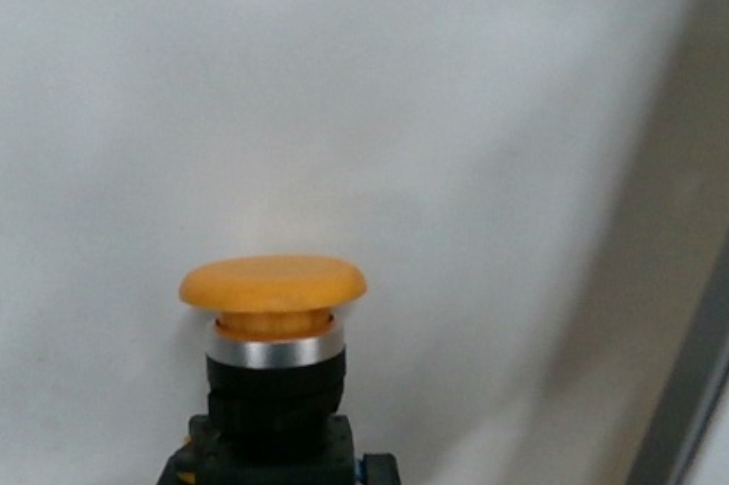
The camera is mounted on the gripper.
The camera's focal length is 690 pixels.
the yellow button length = 0.035 m
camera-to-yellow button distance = 0.135 m
